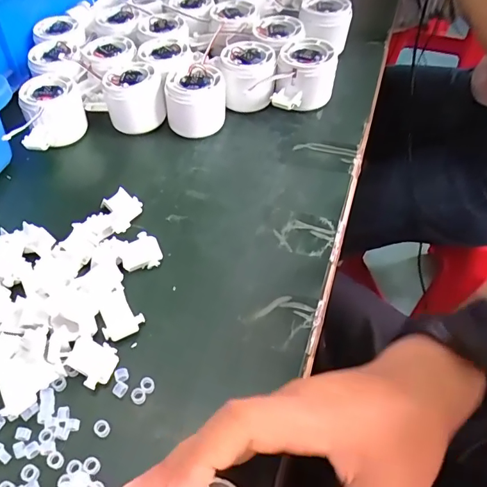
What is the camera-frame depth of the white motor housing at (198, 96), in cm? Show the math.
Opposite edges: (194, 62), (194, 139)
Actual size across the line of sight ≈ 7.7 cm
Size in pixels = 139 - 62 = 77 px
Focal length ≈ 450 px
Distance from the camera = focal length × actual size / size in pixels = 450 × 7.7 / 77 = 45.0 cm
